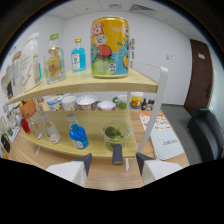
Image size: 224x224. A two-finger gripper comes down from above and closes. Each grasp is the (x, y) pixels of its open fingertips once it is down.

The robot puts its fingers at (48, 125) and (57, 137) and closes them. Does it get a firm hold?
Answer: No

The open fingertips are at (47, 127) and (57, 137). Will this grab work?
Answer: No

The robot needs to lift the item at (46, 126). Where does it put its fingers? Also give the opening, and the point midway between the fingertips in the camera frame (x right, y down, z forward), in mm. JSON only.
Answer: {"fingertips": [[43, 138], [59, 125]], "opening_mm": 63, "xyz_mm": [-165, 52, 192]}

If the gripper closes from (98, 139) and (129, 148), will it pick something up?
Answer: Yes

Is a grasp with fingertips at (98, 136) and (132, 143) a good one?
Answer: Yes

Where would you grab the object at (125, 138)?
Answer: [[96, 139], [131, 148]]

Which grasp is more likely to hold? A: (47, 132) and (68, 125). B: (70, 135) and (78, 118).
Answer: B

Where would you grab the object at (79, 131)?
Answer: [[62, 131], [87, 123]]

